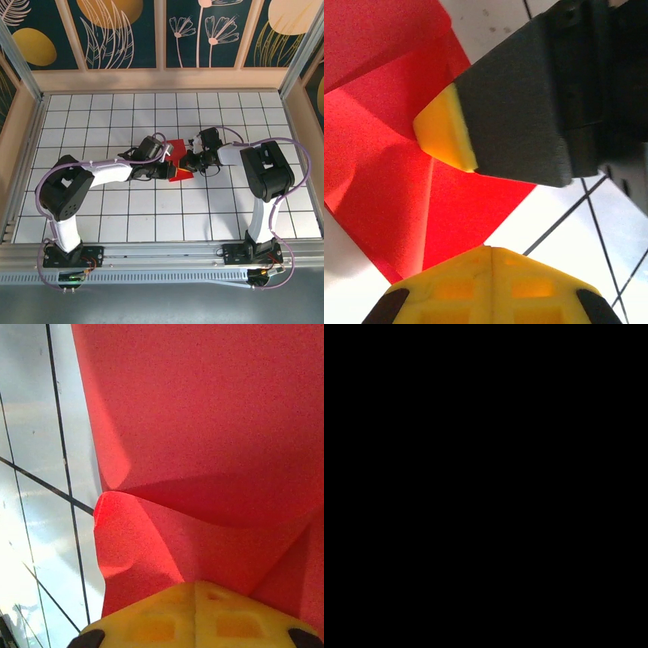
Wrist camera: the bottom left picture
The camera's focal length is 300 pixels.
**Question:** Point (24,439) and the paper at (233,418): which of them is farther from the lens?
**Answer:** point (24,439)

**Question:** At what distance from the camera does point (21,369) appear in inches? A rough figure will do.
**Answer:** 7 inches

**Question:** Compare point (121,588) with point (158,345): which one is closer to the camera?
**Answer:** point (158,345)

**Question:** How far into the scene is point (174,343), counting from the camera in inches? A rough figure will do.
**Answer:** 3 inches

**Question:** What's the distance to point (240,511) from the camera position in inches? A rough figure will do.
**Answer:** 3 inches

